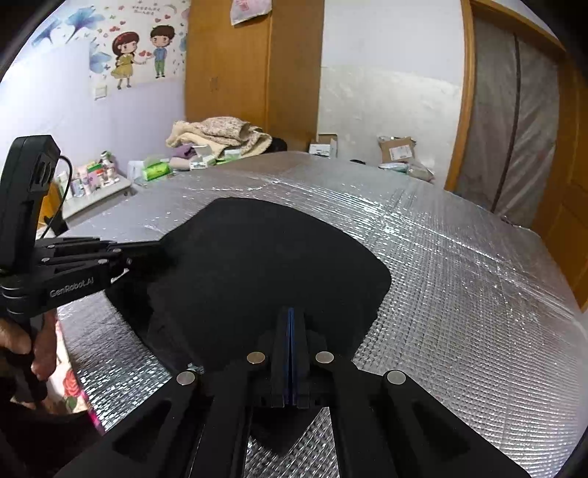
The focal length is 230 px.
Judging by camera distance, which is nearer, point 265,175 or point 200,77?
point 265,175

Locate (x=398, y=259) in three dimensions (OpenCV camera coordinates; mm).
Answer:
(124, 8, 246)

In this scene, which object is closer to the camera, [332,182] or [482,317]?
[482,317]

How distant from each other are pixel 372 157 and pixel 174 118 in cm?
147.3

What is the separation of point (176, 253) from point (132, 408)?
14.4 cm

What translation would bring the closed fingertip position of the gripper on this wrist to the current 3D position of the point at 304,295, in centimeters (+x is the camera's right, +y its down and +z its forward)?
(0.7, -0.7, 2.9)

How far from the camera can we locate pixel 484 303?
0.612ft

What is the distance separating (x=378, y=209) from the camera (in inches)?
13.72

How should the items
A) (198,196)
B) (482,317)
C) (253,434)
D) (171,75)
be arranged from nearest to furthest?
(253,434)
(482,317)
(198,196)
(171,75)

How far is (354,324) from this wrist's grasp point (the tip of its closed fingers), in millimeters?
51

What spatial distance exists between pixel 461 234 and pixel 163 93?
185.1 cm

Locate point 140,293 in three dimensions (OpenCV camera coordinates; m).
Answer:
(-0.140, 0.037, 0.171)

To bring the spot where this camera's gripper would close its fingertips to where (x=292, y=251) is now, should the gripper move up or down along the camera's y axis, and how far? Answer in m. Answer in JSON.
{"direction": "up", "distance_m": 0.038}

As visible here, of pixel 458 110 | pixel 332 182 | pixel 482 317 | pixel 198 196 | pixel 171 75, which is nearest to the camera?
pixel 482 317

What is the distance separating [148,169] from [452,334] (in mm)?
1203

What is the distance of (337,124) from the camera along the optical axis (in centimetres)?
138.5

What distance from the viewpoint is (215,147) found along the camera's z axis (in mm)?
853

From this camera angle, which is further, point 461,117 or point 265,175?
point 461,117

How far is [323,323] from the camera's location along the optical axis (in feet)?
0.479

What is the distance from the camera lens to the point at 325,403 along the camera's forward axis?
64mm

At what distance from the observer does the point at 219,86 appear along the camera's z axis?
1.063 metres

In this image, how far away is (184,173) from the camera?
51.1 cm

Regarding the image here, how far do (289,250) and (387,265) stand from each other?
0.118m

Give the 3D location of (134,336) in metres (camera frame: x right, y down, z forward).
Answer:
(-0.134, 0.071, 0.148)

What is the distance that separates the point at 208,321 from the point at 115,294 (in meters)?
0.127

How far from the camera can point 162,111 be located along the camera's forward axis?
1.211 m

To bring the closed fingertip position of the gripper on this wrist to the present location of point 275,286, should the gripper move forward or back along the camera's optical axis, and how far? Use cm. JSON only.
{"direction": "forward", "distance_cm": 3.2}
